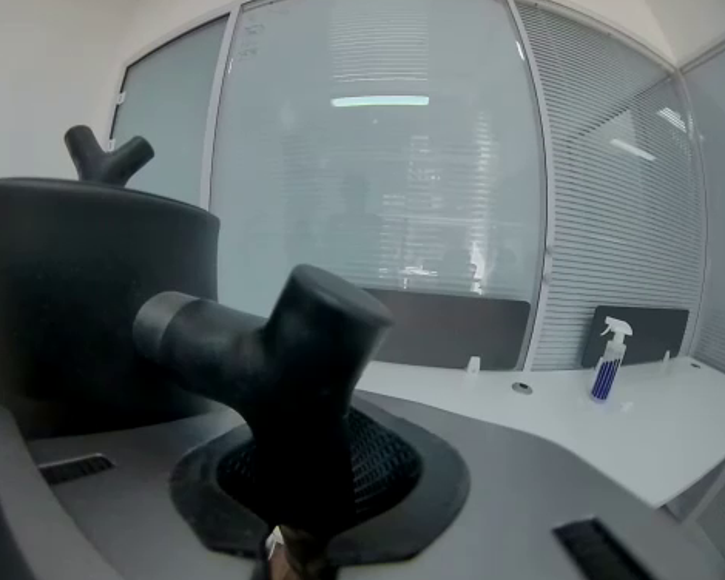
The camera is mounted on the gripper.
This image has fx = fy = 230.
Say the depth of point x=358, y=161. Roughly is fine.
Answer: 716 mm
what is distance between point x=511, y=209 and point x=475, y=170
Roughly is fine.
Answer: 171 mm
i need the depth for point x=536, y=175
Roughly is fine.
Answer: 660 mm
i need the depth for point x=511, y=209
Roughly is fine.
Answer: 693 mm
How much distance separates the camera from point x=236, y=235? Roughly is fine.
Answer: 801 mm
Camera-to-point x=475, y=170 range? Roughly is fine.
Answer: 682 mm
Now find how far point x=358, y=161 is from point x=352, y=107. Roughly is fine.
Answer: 208 mm
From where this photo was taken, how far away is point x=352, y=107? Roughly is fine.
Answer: 679 mm
